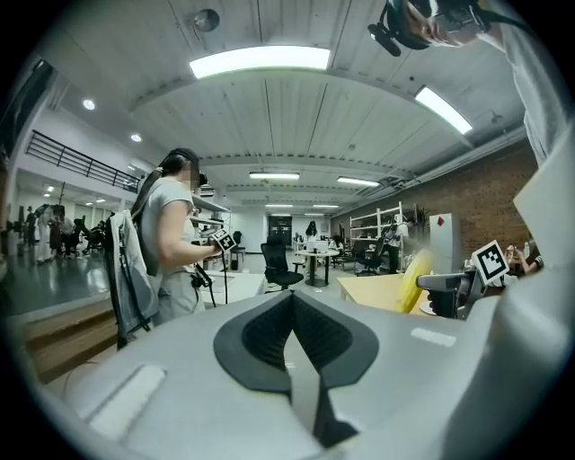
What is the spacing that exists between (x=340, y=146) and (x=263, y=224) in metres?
3.825

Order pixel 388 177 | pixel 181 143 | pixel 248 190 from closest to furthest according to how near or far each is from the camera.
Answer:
pixel 181 143 → pixel 388 177 → pixel 248 190

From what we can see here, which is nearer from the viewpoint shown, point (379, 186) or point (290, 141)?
point (290, 141)

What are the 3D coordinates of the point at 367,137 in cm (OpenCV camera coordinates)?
(140.3, -156.8, 196.7)

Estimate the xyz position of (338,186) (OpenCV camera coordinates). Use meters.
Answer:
(1.705, -1.338, 4.459)

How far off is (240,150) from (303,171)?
168.5 cm

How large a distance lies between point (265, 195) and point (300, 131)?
10.108ft

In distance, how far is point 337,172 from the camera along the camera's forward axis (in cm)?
345.4

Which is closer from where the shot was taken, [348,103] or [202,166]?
[348,103]

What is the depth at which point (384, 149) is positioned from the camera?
2.213 m

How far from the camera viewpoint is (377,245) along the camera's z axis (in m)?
3.296

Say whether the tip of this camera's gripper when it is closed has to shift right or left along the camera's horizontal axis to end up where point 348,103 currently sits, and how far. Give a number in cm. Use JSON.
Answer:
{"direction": "right", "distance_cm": 78.4}

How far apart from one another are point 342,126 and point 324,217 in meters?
3.984

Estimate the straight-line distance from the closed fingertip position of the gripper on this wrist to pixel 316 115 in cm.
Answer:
231.1

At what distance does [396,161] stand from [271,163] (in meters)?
2.924

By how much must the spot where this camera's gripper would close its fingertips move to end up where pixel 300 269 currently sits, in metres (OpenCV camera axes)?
(0.373, 1.416, 4.252)

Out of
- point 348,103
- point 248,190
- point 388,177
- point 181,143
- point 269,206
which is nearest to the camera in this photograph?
point 348,103

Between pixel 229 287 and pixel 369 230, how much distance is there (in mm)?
5193

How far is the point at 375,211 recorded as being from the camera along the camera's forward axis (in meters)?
4.765

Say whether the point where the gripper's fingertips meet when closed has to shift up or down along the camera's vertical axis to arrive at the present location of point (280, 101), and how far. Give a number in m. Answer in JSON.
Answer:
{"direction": "up", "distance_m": 1.693}

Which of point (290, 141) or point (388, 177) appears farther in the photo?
point (388, 177)

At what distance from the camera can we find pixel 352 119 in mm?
1649

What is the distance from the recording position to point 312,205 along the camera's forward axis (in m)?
5.068

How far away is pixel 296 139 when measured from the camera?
2.253m

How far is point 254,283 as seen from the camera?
953 millimetres

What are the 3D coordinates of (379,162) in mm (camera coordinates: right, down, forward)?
(2155, -1497, 2714)

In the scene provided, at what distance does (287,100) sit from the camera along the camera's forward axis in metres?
1.410
